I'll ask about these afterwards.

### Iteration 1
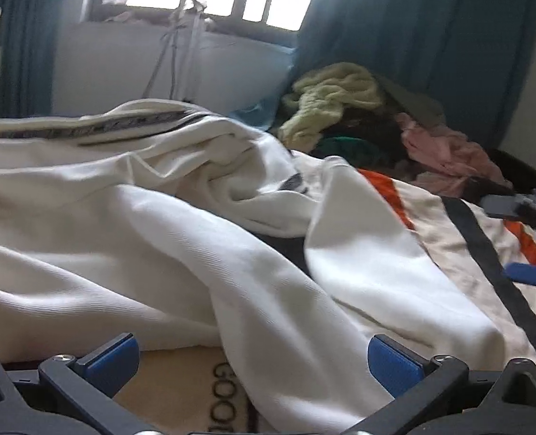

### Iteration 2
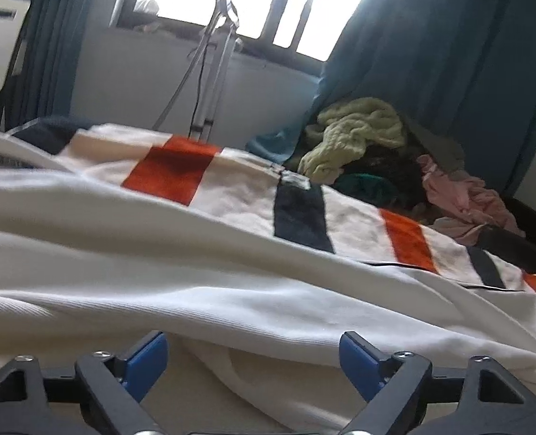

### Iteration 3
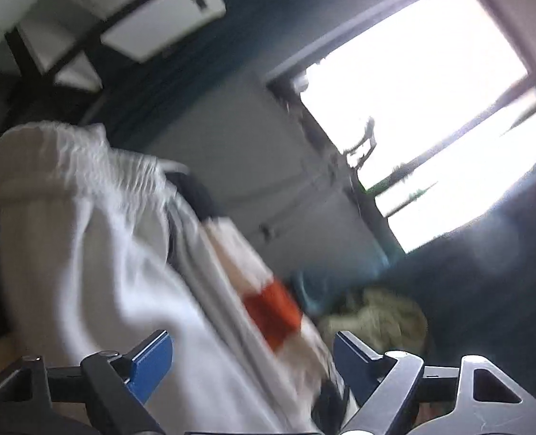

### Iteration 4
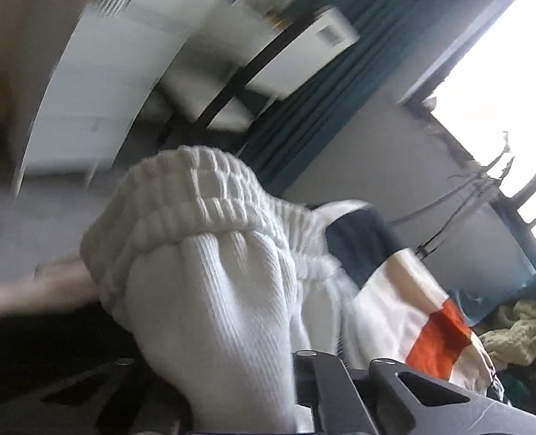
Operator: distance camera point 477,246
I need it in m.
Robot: 1.488
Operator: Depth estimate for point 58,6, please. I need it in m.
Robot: 0.692
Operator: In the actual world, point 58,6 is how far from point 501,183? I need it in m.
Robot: 1.810
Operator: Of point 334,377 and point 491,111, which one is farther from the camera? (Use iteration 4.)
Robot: point 491,111
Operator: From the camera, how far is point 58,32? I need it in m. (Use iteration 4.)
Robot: 0.691
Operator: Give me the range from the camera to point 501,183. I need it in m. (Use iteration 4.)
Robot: 1.389
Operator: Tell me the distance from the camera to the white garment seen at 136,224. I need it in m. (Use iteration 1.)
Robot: 0.283
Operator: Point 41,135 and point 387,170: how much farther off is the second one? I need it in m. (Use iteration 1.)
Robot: 0.943
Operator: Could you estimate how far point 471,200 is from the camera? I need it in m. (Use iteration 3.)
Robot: 1.659
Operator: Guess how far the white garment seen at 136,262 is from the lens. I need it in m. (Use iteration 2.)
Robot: 0.239
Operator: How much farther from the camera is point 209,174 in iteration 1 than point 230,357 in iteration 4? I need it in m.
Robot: 0.331
